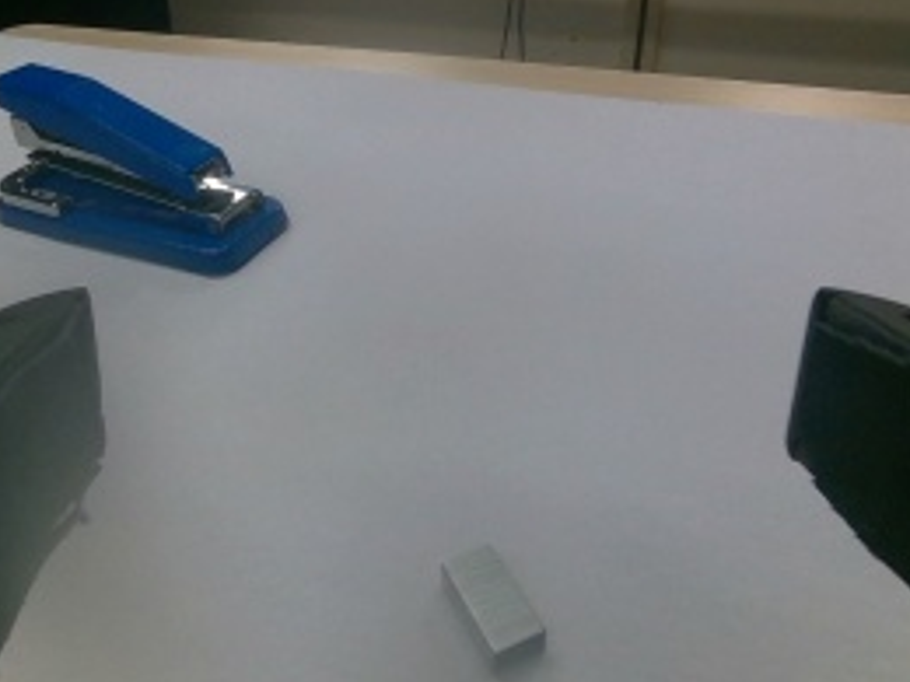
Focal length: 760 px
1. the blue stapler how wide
Just about 2.3 inches.
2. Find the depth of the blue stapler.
The depth is 12.3 inches.
